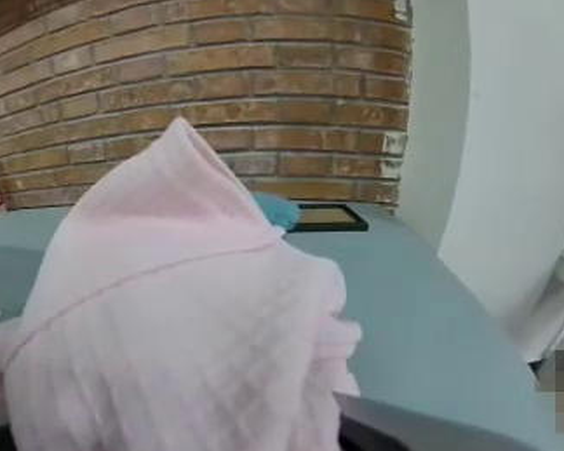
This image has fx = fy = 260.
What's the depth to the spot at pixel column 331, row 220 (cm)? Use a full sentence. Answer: The camera sees the spot at pixel column 331, row 220 at a depth of 53.4 centimetres.
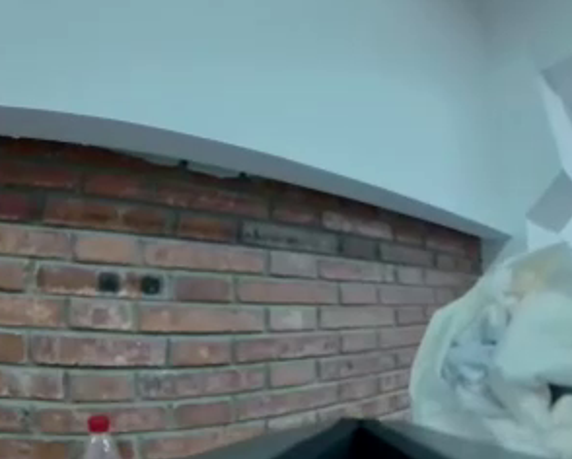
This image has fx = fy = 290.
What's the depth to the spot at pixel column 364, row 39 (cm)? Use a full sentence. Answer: The camera sees the spot at pixel column 364, row 39 at a depth of 70.6 centimetres.
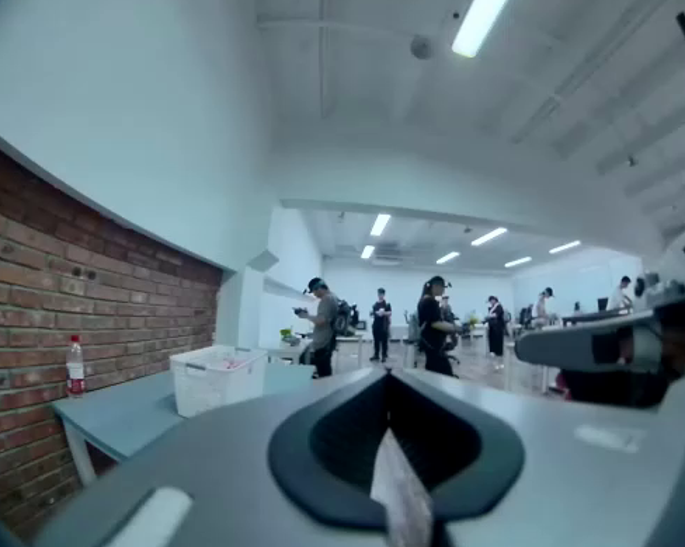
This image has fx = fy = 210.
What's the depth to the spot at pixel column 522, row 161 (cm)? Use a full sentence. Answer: The camera sees the spot at pixel column 522, row 161 at a depth of 196.0 centimetres.
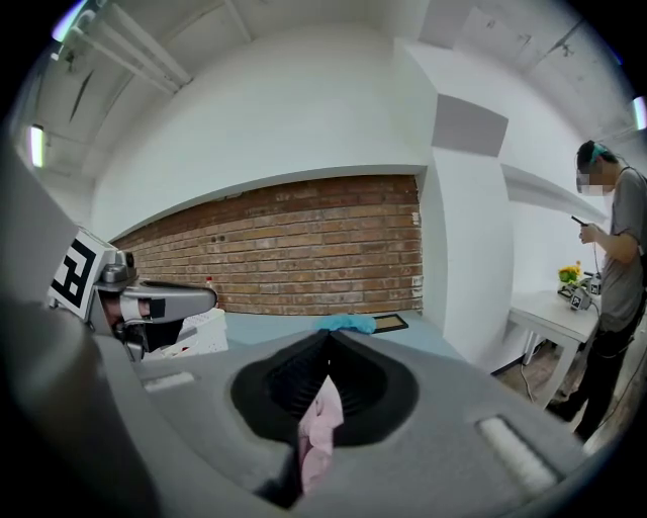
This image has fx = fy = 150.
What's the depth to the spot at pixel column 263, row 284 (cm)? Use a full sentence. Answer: The camera sees the spot at pixel column 263, row 284 at a depth of 77.2 centimetres.
